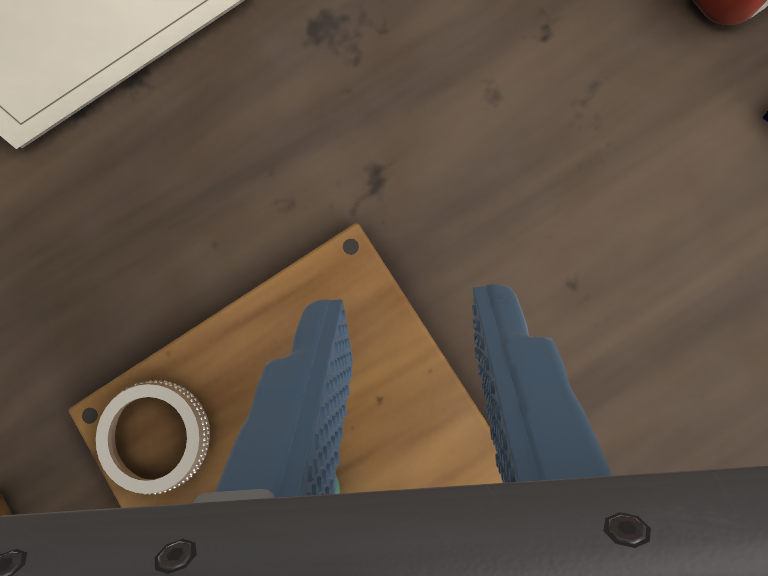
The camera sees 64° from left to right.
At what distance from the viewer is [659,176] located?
0.230 meters

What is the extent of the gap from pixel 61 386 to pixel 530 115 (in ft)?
0.698

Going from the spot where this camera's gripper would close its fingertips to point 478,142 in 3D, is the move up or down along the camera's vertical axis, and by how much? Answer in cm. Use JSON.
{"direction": "up", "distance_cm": 6.6}

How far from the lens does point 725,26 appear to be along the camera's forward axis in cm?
23.3

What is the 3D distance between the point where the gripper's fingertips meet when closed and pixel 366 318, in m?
0.061

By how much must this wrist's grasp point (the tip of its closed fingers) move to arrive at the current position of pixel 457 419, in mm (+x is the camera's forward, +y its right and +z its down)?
(53, 19, 37)

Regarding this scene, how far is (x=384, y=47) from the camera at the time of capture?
0.244 m

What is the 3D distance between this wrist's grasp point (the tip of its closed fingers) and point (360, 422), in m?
0.070

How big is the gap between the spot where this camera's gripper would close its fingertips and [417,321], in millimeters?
58

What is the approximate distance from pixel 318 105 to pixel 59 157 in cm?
10.9

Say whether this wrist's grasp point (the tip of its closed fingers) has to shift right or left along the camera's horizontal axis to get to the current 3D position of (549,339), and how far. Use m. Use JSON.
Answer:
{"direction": "right", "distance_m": 0.028}

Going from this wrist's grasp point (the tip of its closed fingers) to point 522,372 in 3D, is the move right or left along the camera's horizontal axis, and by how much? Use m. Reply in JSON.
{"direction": "right", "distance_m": 0.019}

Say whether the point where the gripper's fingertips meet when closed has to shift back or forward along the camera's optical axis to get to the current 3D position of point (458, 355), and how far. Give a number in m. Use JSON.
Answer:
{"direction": "forward", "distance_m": 0.067}

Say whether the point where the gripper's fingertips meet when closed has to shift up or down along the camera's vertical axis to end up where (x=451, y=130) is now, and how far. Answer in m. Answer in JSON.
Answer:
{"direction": "up", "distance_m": 0.071}

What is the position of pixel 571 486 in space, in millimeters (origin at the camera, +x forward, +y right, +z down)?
(73, 22, 24)

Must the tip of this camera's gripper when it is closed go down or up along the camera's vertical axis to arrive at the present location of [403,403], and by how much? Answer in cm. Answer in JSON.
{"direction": "down", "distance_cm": 3.1}

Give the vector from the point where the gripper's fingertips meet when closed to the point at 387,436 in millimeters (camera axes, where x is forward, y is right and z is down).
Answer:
(55, -6, 43)

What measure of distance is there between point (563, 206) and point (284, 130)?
0.113m

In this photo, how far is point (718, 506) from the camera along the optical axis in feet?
0.221

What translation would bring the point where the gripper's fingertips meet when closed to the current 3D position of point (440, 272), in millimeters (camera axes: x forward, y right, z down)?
(71, 14, -16)
